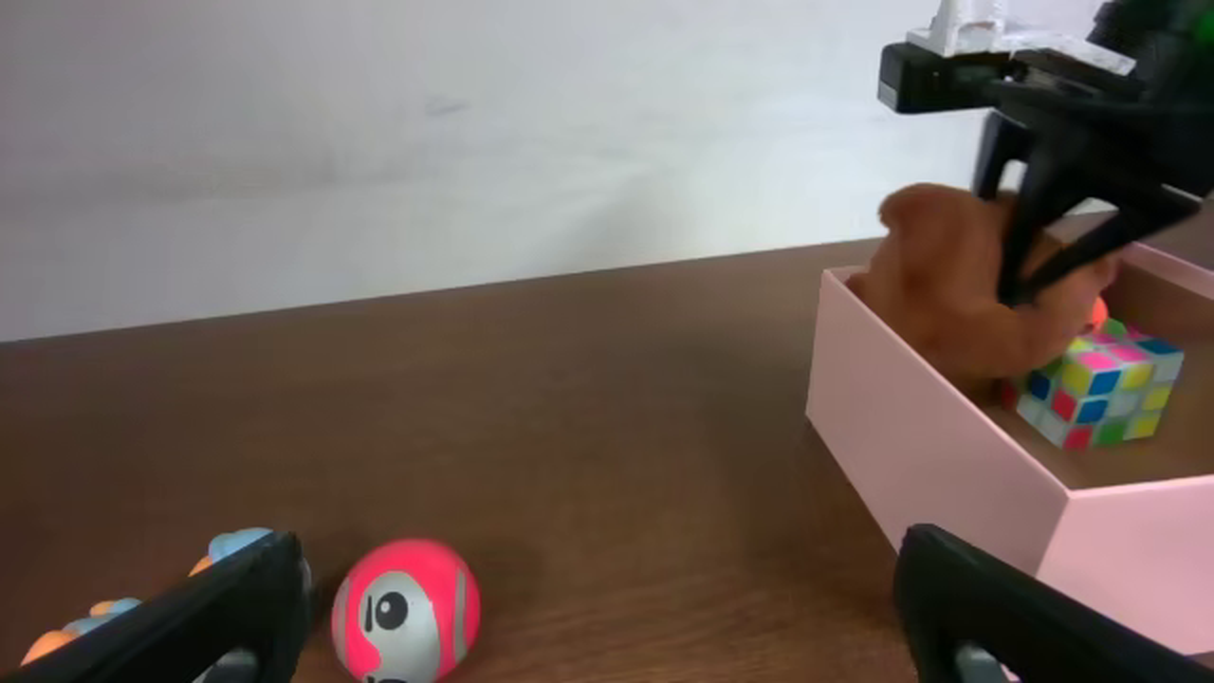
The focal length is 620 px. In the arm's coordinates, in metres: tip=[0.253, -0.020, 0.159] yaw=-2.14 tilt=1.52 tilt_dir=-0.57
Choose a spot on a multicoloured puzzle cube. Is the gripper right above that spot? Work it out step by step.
Multicoloured puzzle cube: pixel (1089, 399)
Spot straight below the gripper: below the picture
Offset right in the picture ≈ 0.249 m
Offset up in the picture ≈ 0.202 m
Picture right, in the arm's axes = (cos(yaw), sin(yaw)) = (cos(-2.14), sin(-2.14)) = (-0.539, -0.842)
Picture up, in the arm's axes = (-sin(yaw), cos(yaw)) = (0.842, -0.539)
Move = offset right * picture right + offset up * picture up = 0.249 * (-0.539, -0.842) + 0.202 * (0.842, -0.539) = (0.036, -0.319) m
New position = tip + move = (0.253, -0.020) + (0.036, -0.319) = (0.289, -0.339) m
Distance to move = sqrt(0.036^2 + (-0.319)^2) = 0.321 m
Lined up (within 0.02 m)? 0.321 >= 0.02, so no
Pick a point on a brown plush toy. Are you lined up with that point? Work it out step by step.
Brown plush toy: pixel (924, 287)
Spot straight below the gripper: below the picture
Offset right in the picture ≈ 0.156 m
Offset up in the picture ≈ 0.217 m
Picture right, in the arm's axes = (cos(yaw), sin(yaw)) = (cos(-2.14), sin(-2.14)) = (-0.539, -0.842)
Picture up, in the arm's axes = (-sin(yaw), cos(yaw)) = (0.842, -0.539)
Move = offset right * picture right + offset up * picture up = 0.156 * (-0.539, -0.842) + 0.217 * (0.842, -0.539) = (0.099, -0.248) m
New position = tip + move = (0.253, -0.020) + (0.099, -0.248) = (0.352, -0.268) m
Distance to move = sqrt(0.099^2 + (-0.248)^2) = 0.267 m
Lined up (within 0.02 m)? 0.267 >= 0.02, so no
